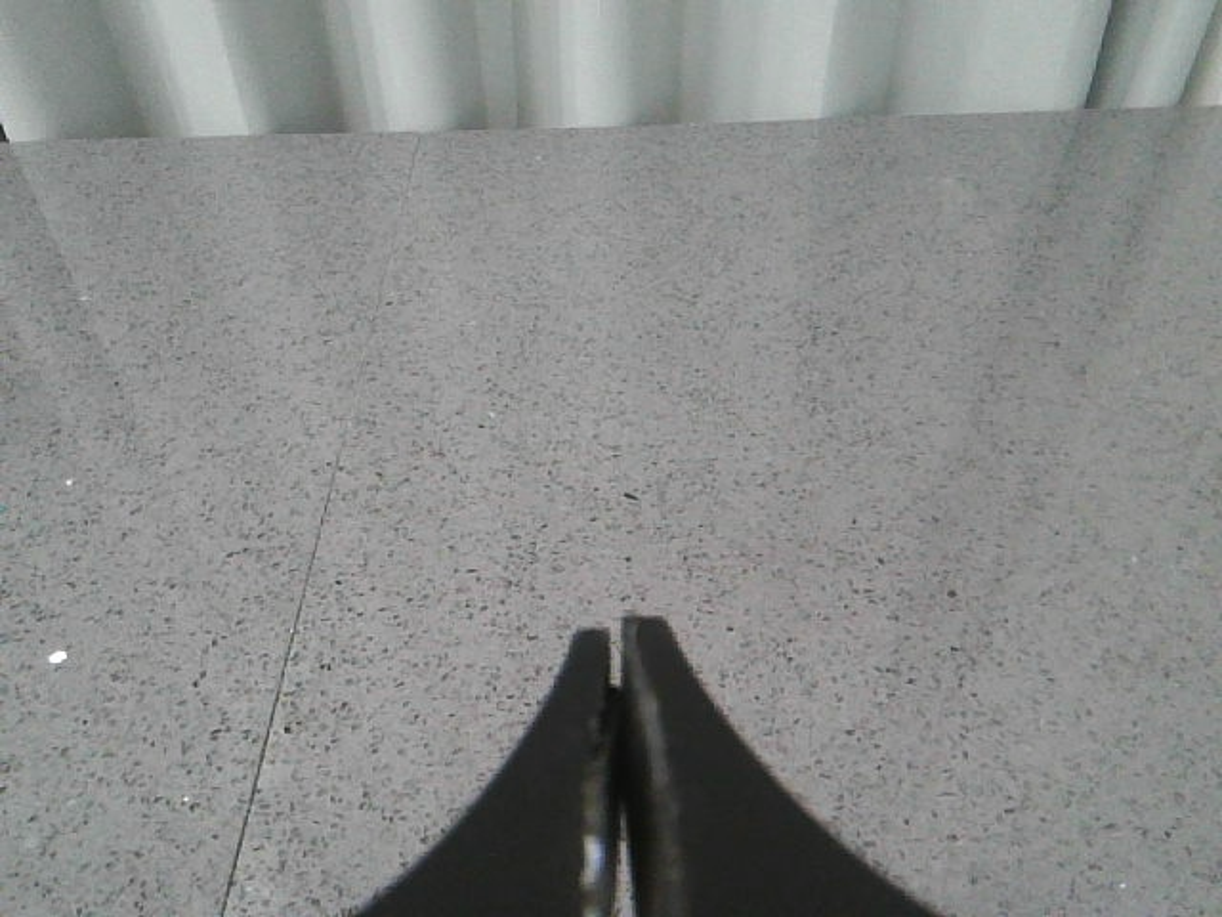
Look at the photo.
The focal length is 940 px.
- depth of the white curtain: 638 mm
